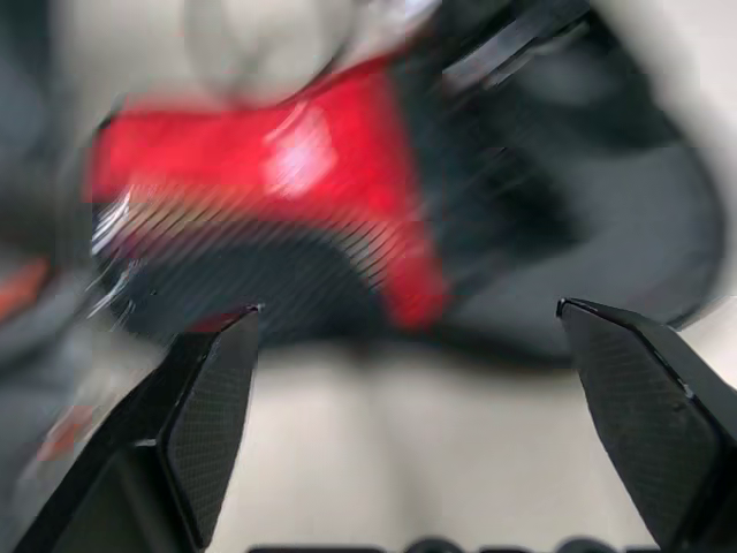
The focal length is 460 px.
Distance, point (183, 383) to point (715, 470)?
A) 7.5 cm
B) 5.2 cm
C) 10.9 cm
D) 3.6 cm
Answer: A) 7.5 cm
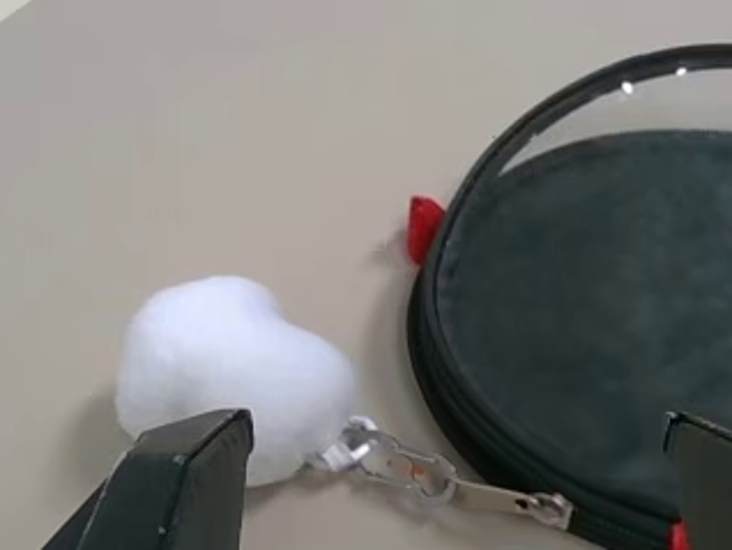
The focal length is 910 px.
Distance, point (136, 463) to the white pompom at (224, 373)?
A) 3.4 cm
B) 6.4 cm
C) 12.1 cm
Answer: C) 12.1 cm
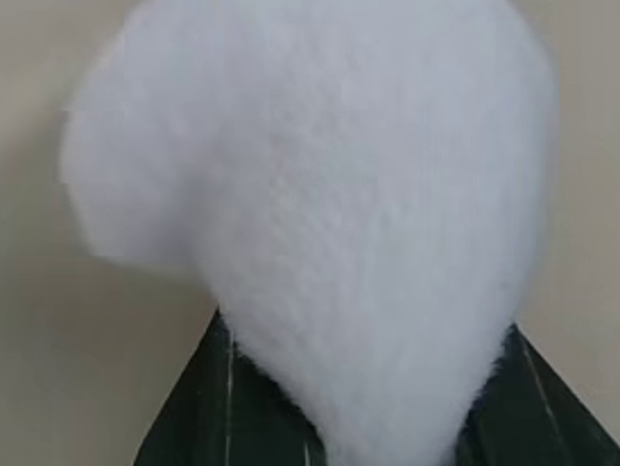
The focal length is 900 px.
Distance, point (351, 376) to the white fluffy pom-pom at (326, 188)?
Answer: 1.3 cm
